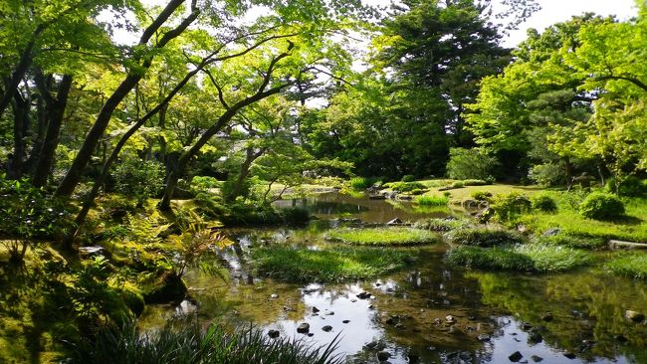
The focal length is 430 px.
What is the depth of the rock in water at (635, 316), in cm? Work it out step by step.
Edge pixels: (624, 313), (645, 319)
True span ≈ 34.8 cm
Span in the image = √((645 − 624)² + (319 − 313)²) = 22 px
Distance = focal length × true span / span in the image = 430 × 34.8 / 22 = 680.2 cm
